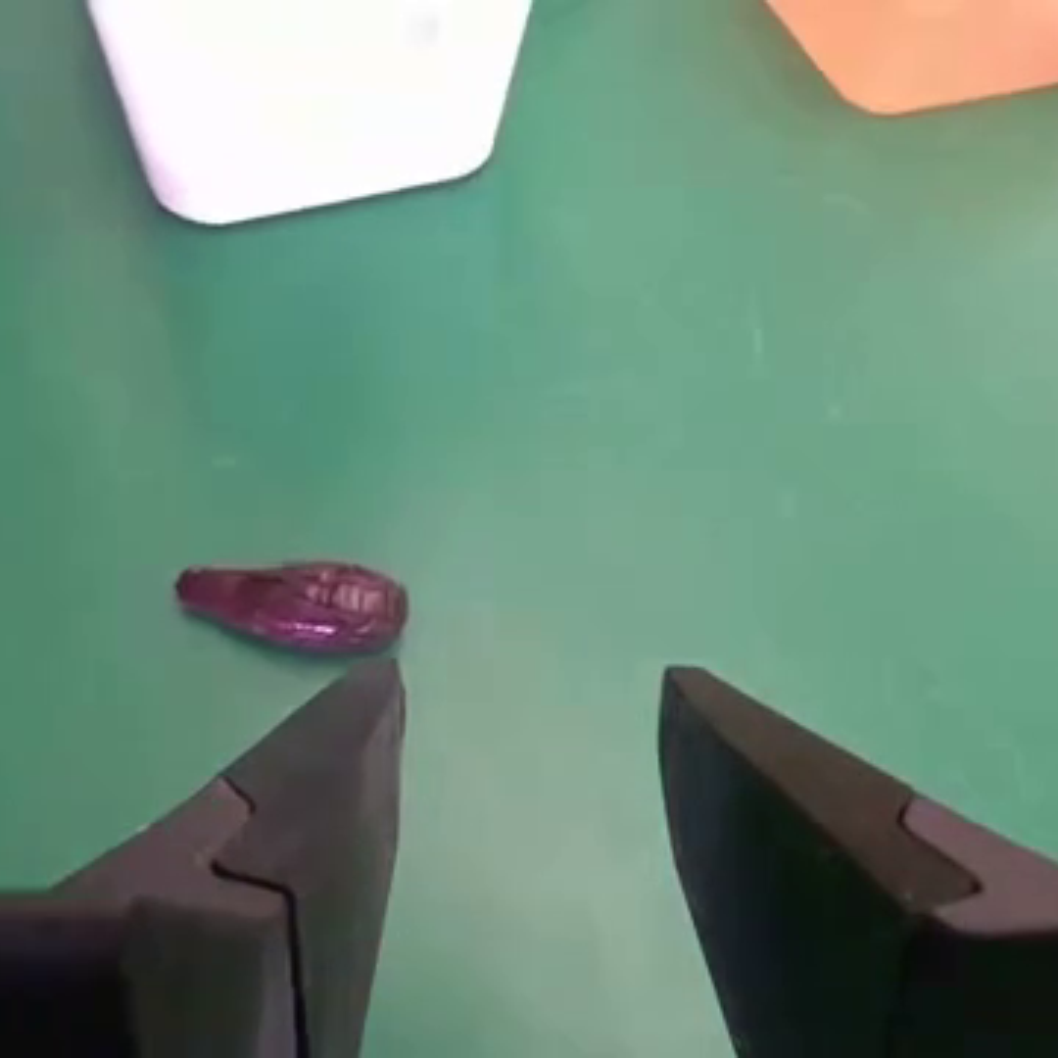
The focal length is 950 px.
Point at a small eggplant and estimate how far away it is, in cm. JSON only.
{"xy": [324, 606], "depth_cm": 24.1}
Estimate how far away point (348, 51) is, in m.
0.284
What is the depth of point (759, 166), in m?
0.358
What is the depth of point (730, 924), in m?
0.084
